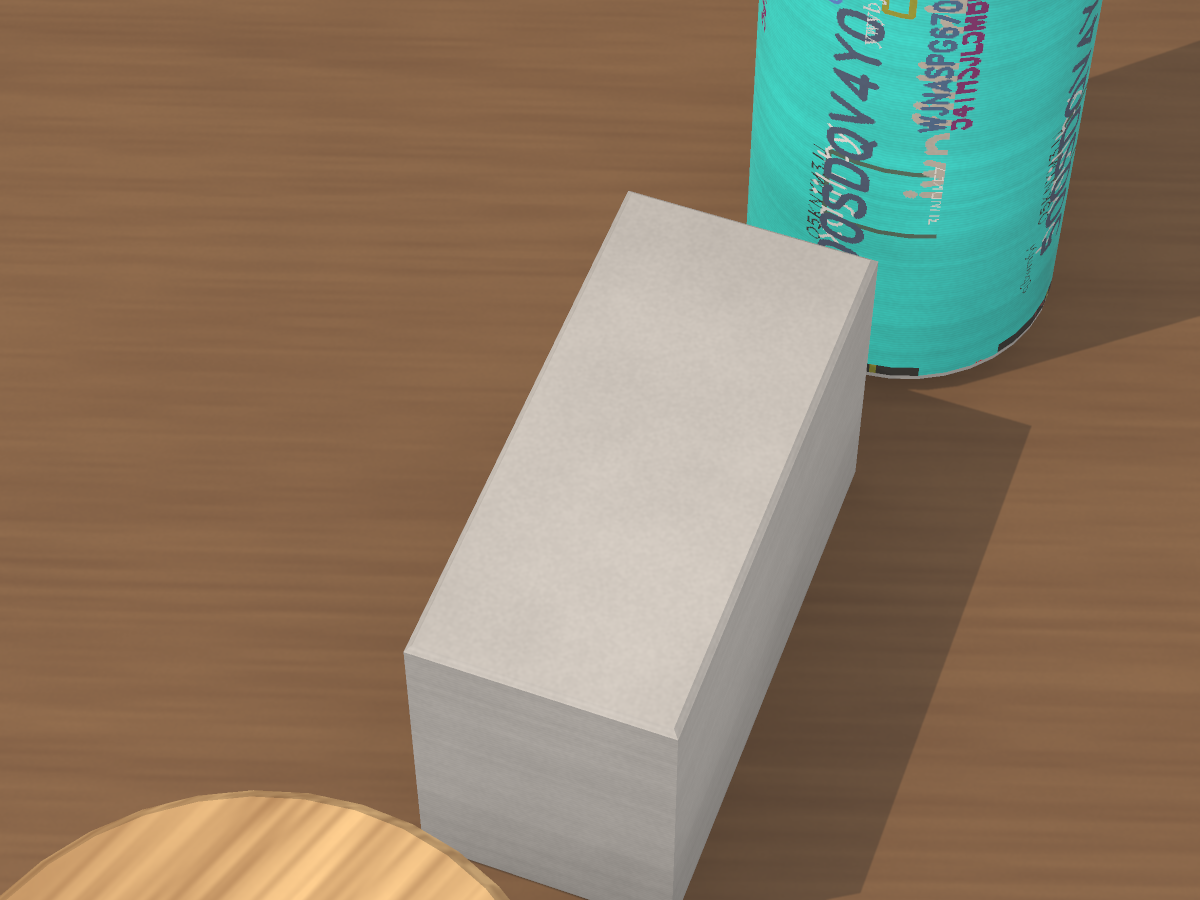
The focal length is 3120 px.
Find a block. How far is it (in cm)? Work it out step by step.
Location: (640, 554)
Edges: (505, 870), (763, 229)
Apparent span = sqrt((763 - 505)^2 + (870 - 229)^2) = 691 px
True span: about 10.5 cm
Distance from the camera = focal length * true span / apparent span = 3120 * 10.5 / 691 = 47.4 cm
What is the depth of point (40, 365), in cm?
53.1
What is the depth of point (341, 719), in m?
0.490
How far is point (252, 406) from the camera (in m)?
0.526
